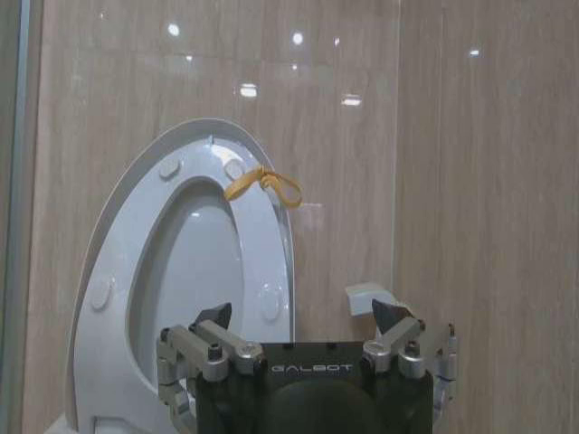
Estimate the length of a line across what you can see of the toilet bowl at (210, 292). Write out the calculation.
Physical size ≈ 37.9 cm
Endpoints: (84, 265), (293, 311)
Size in the image = √((293 − 84)² + (311 − 265)²) = 214 px
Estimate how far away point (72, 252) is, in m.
0.691
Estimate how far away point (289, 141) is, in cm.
70.4
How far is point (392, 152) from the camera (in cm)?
68.7
